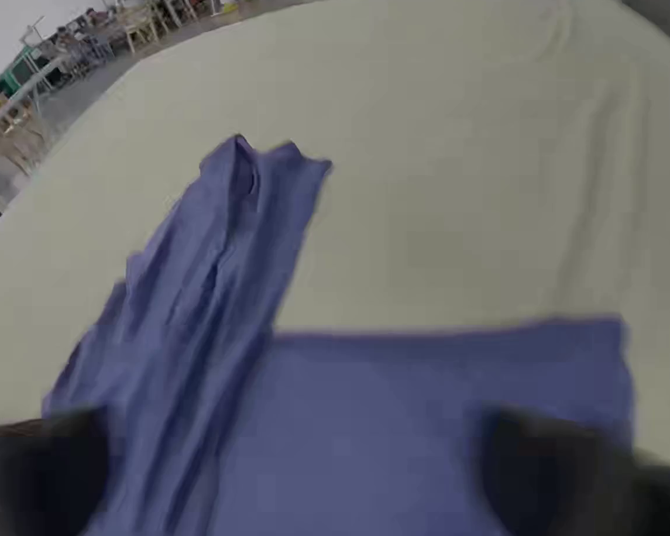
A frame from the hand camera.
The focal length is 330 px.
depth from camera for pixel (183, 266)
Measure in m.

~0.338 m

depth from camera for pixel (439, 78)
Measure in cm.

~45.4 cm

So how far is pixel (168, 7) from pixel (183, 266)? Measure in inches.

~225.0 in

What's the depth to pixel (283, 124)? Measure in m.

~0.478 m

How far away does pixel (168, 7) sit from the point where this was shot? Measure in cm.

~363.2 cm

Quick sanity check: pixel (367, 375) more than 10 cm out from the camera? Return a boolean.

true

